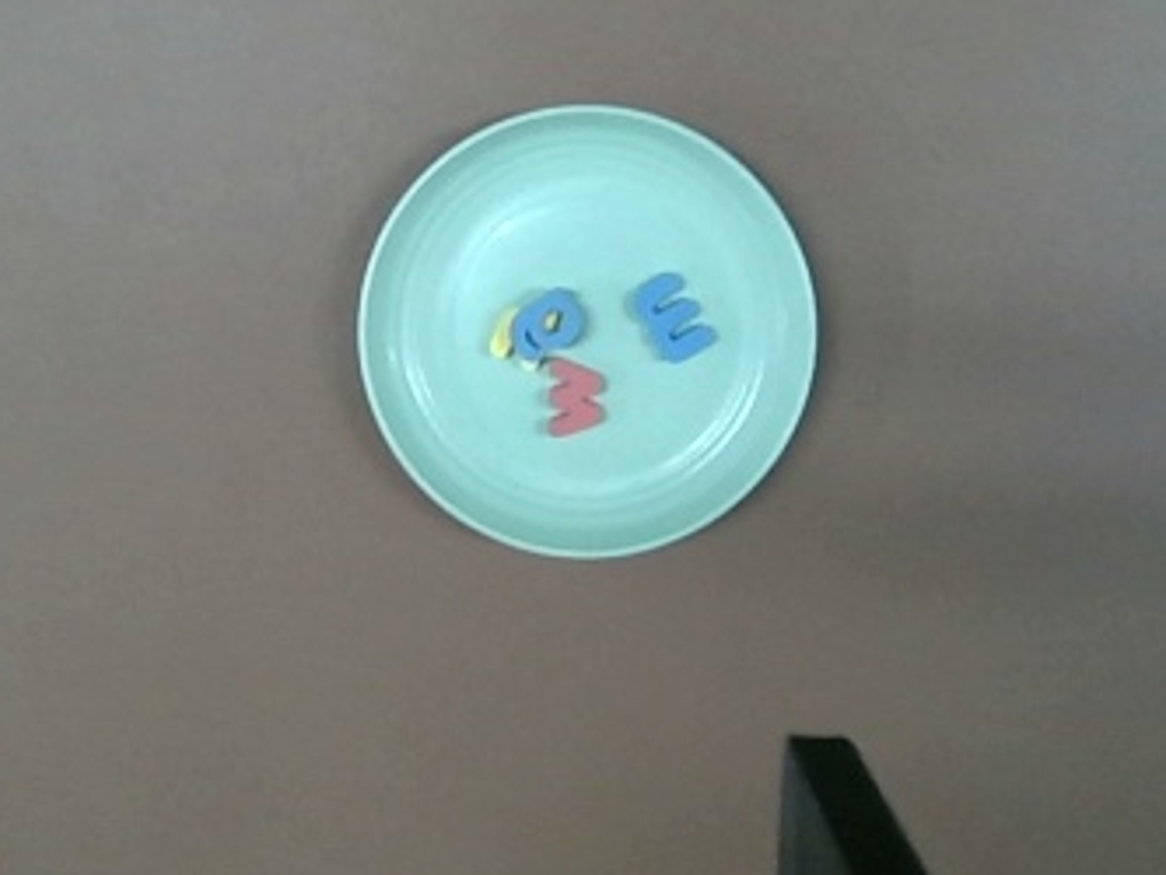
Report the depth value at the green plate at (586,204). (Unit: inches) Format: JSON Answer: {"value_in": 24}
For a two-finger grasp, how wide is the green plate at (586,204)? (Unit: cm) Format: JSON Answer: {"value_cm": 20}
